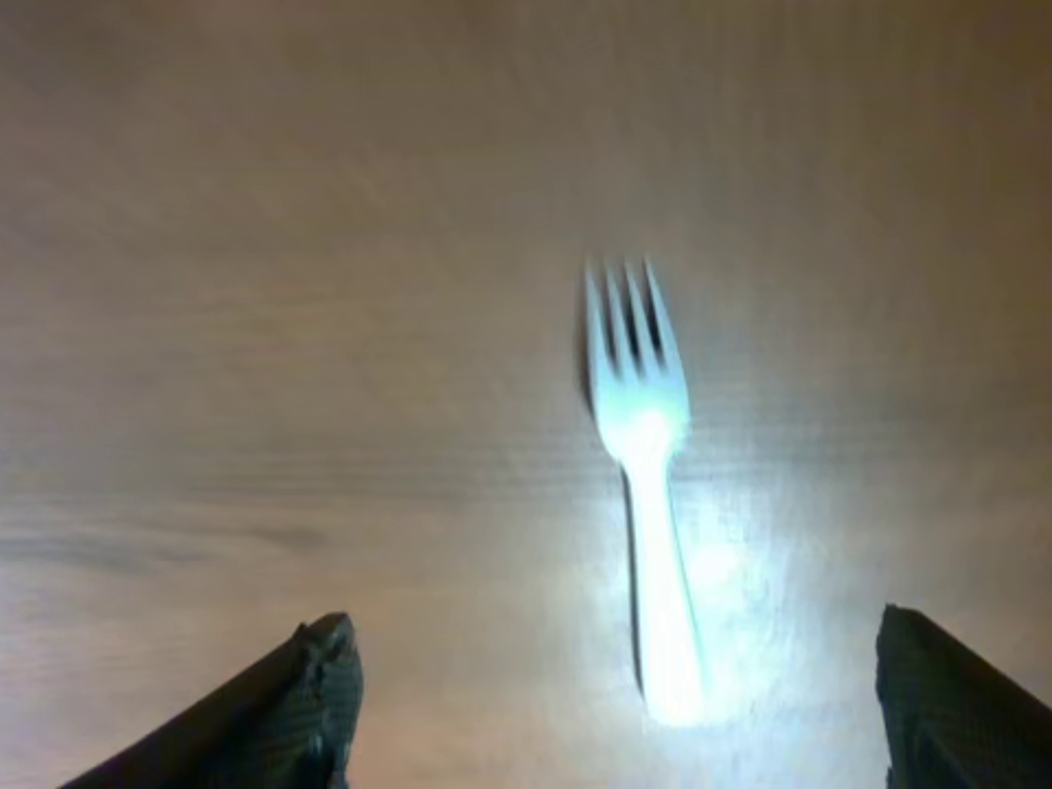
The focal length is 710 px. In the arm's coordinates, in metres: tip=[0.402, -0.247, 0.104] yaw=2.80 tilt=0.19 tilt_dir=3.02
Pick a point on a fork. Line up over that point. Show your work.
Fork: at (634, 362)
Spot straight below the gripper: (527, 369)
Error right in the picture ≈ 0.029 m
Error up in the picture ≈ 0.001 m
Picture right, in the arm's axes = (cos(yaw), sin(yaw)) = (cos(2.80), sin(2.80)) = (-0.942, 0.335)
Picture up, in the arm's axes = (-sin(yaw), cos(yaw)) = (-0.335, -0.942)
Move = error right * picture right + error up * picture up = 0.029 * (-0.942, 0.335) + 0.001 * (-0.335, -0.942) = (-0.028, 0.009) m
Target = tip + move = (0.402, -0.247) + (-0.028, 0.009) = (0.374, -0.238) m
Distance to move = sqrt((-0.028)^2 + 0.009^2) = 0.029 m
Lined up to begin with (within 0.02 m)? 0.029 >= 0.02, so no
